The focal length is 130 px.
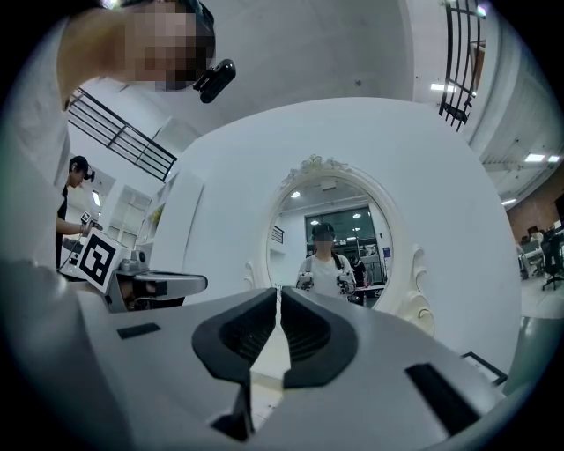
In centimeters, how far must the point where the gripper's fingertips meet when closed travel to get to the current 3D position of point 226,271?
63.3

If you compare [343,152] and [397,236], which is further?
[343,152]

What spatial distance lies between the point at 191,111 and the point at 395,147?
5231 millimetres

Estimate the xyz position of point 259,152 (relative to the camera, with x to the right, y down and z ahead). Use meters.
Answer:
(-0.173, -0.495, 0.874)

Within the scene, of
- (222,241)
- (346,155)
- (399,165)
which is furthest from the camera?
(222,241)

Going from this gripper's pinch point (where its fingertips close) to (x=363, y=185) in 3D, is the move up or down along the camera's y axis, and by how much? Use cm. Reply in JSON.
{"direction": "up", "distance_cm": 18.8}

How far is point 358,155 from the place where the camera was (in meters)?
0.49

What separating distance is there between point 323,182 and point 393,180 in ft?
0.93

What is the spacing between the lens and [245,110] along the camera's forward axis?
3461mm

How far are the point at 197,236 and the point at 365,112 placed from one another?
53.86 inches

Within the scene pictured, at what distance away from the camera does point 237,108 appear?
3.35 meters

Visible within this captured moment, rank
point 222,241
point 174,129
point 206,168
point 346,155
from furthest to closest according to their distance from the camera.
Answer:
point 174,129 → point 206,168 → point 222,241 → point 346,155

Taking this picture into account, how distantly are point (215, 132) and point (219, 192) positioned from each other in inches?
64.18

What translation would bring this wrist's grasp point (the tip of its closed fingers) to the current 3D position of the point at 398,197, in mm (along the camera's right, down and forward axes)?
(390, -137, 255)

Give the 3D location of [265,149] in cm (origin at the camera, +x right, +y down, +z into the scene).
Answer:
(-12.8, -51.3, 85.8)

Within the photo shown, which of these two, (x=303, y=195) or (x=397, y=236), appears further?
(x=303, y=195)

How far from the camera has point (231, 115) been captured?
3.51 metres

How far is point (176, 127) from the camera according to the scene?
3.09 meters

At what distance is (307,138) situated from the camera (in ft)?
2.31

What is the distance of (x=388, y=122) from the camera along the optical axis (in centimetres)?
49.8

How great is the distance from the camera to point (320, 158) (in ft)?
1.72

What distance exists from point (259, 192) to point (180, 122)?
16.395ft

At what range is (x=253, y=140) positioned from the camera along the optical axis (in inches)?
39.41

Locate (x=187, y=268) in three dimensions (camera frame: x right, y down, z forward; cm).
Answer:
(-67.9, 32.0, 79.1)

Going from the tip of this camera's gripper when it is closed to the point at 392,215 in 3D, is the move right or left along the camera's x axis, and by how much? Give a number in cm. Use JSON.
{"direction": "right", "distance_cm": 35.4}

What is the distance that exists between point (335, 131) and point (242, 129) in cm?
107.9
